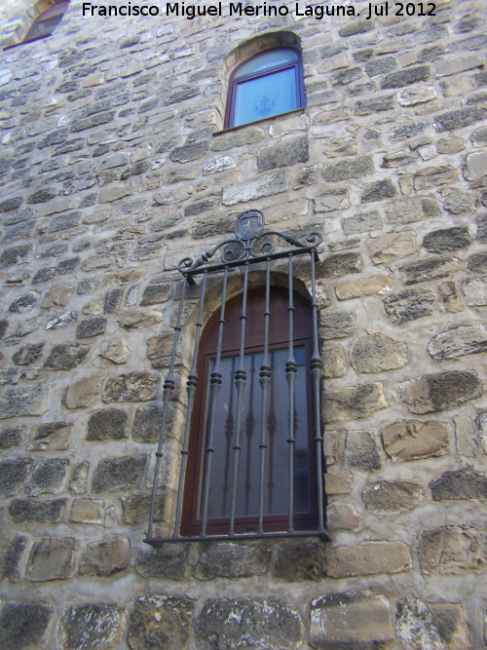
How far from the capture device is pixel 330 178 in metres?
2.96

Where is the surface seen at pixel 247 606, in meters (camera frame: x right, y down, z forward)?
(0.02, 0.99, 1.89)

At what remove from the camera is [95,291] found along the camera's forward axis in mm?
3082

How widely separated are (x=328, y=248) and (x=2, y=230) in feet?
7.82

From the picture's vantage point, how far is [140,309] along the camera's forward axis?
2.89 meters

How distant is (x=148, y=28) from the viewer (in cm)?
470

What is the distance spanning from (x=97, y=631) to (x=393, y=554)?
1135mm

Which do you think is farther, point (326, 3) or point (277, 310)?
point (326, 3)

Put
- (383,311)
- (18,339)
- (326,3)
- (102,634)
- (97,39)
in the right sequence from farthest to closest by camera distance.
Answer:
(97,39)
(326,3)
(18,339)
(383,311)
(102,634)

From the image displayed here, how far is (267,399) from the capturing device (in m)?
2.36

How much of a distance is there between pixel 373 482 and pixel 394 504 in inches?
4.2

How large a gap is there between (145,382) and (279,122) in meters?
1.89

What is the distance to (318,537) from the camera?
76.6 inches

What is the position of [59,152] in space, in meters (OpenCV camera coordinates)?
(-1.39, -1.31, 4.07)

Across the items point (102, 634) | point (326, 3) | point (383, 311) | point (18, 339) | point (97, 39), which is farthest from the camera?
point (97, 39)

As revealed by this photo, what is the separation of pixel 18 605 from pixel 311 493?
4.18 feet

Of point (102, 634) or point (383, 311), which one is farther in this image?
point (383, 311)

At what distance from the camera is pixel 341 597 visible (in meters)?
1.80

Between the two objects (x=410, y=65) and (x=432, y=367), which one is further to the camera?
(x=410, y=65)

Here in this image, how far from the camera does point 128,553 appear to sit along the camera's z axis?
217 cm

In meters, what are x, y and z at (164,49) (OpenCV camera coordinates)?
(-0.65, -2.27, 4.42)

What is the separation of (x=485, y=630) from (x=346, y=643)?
0.42m

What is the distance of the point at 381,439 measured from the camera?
2.07 m
